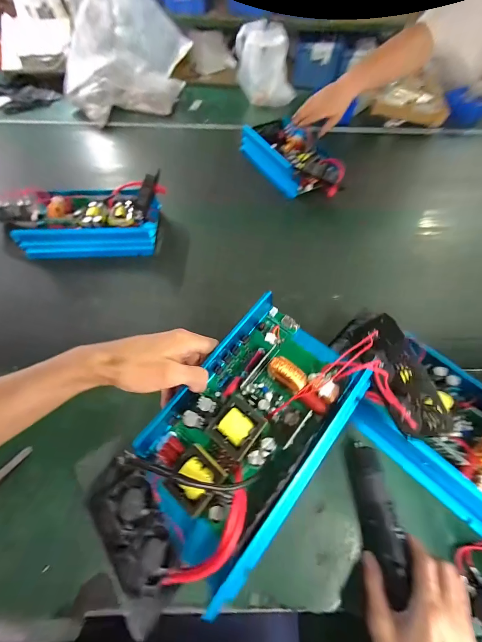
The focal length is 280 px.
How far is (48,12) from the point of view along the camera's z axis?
2.929ft

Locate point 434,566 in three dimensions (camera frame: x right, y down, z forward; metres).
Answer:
(0.204, 0.258, 0.294)

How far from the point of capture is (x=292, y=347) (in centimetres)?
33.7

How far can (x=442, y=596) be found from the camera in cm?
27.6

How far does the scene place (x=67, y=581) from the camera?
34.7 centimetres

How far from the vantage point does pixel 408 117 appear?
0.840m

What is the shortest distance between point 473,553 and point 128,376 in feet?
1.503

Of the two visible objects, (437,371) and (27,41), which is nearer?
(437,371)

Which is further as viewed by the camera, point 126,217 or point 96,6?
point 96,6

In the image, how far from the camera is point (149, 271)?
60.5 centimetres

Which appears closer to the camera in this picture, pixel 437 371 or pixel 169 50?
pixel 437 371

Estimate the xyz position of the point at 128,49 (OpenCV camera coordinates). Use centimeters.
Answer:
(-34.1, -82.0, 84.5)

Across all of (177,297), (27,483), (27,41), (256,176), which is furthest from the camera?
(27,41)

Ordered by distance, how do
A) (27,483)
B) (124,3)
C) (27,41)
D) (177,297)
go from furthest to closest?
(124,3) > (27,41) > (177,297) > (27,483)

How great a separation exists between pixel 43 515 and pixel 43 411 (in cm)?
22.5

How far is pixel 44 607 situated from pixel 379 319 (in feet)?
1.728

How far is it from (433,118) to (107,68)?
979mm

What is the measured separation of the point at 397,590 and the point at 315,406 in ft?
0.688

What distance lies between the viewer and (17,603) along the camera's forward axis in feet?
1.069

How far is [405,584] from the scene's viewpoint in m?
0.290

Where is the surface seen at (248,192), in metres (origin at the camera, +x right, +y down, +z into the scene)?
(0.020, -0.329, 0.717)

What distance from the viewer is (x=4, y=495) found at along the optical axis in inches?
14.38

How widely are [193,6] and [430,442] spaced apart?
8.689ft
